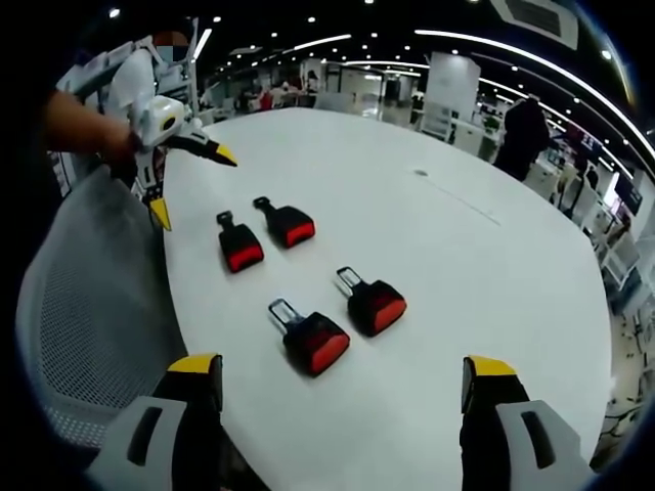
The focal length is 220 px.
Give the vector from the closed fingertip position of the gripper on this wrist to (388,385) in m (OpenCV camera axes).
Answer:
(0.049, 0.070, 0.059)

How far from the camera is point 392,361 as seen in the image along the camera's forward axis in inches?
7.96

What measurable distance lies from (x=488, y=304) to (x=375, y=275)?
0.18 meters

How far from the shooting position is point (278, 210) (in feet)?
1.08

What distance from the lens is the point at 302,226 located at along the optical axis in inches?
12.10

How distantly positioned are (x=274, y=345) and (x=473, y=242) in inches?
14.60

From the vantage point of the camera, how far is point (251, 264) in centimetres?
28.2

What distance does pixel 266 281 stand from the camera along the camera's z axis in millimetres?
269

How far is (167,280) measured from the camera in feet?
0.86

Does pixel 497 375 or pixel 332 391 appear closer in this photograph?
pixel 497 375

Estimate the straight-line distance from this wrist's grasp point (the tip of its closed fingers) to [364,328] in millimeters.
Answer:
107

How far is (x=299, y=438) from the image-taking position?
0.466ft

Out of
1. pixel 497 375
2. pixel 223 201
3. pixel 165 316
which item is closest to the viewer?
pixel 497 375

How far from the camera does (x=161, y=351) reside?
7.22 inches

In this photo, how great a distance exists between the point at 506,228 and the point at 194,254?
645 mm

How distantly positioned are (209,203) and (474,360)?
493 millimetres

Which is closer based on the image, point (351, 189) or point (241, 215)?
point (241, 215)

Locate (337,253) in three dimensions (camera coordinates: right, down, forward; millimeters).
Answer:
(3, -1, 311)

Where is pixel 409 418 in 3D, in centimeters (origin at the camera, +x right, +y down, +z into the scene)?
(7.3, 16.1, 15.7)

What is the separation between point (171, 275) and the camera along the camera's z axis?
26.0 cm

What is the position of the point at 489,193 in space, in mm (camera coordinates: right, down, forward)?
(477, -185, 529)

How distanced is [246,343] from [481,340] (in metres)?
0.28

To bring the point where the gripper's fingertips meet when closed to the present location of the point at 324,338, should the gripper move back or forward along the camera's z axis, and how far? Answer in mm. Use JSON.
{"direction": "forward", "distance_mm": 66}

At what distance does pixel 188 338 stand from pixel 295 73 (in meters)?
5.42

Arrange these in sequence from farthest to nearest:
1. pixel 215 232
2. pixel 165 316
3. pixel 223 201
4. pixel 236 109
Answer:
pixel 236 109 > pixel 223 201 > pixel 215 232 > pixel 165 316

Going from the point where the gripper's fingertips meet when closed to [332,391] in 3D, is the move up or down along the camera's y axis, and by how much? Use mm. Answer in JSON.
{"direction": "down", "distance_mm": 71}

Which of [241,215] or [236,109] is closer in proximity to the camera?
[241,215]
